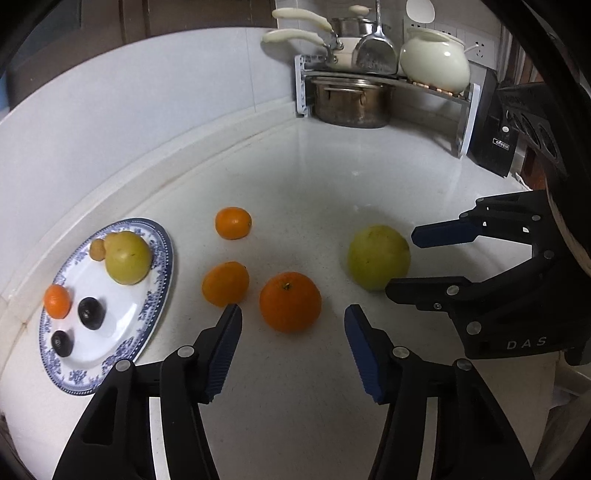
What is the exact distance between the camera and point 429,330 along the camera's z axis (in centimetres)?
14.0

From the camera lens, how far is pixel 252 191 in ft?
0.897

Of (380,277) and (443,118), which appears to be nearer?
(380,277)

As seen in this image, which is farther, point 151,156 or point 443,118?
point 443,118

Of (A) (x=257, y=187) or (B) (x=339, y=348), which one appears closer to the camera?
(B) (x=339, y=348)

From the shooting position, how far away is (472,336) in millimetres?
65

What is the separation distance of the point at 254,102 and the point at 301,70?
0.468ft

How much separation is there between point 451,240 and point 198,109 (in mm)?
399

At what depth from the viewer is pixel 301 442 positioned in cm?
9.8

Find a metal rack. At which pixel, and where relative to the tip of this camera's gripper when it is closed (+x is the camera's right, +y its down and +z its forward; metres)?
[384, 79], offset (0.181, -0.372, 0.194)

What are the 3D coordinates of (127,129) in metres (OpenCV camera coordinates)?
(-0.234, -0.172, 0.224)

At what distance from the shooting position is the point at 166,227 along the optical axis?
23.9cm

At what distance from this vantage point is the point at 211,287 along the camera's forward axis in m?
0.150

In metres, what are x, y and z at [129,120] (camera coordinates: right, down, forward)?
(-0.232, -0.185, 0.218)

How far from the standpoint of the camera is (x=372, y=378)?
0.068 m

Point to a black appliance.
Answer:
(492, 143)

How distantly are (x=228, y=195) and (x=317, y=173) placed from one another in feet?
0.401

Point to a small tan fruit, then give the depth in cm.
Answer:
[98, 249], 19.4 cm

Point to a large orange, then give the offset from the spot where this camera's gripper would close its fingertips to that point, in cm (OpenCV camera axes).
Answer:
(290, 301), offset (-0.1, -0.4, 0.3)

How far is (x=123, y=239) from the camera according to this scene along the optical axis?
0.524 feet

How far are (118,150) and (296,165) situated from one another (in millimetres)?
268

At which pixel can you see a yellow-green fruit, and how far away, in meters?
(128, 257), 0.158 meters

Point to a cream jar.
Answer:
(433, 61)
